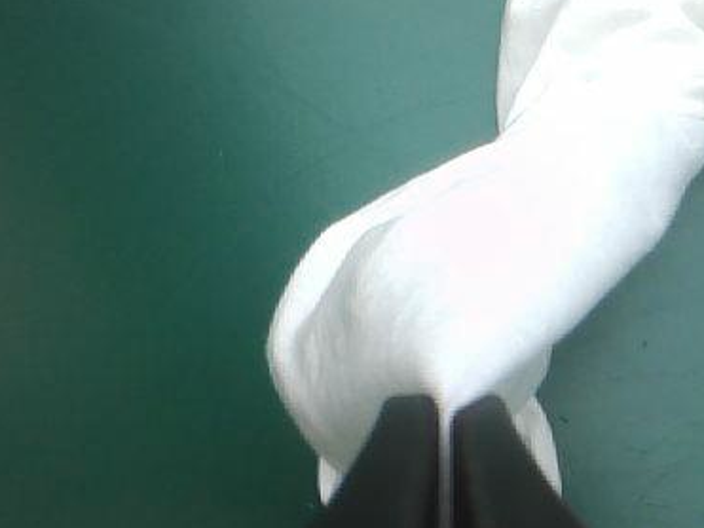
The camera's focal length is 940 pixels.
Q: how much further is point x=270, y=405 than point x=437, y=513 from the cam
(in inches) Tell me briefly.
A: The gap is 9.8 in.
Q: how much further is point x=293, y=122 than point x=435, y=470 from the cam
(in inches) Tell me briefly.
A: The gap is 10.7 in.
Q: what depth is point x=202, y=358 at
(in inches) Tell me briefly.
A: Its depth is about 14.2 in.
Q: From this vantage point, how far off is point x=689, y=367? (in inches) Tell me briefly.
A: It's roughly 12.9 in from the lens.
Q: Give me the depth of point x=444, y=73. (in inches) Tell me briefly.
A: About 14.4 in from the camera.
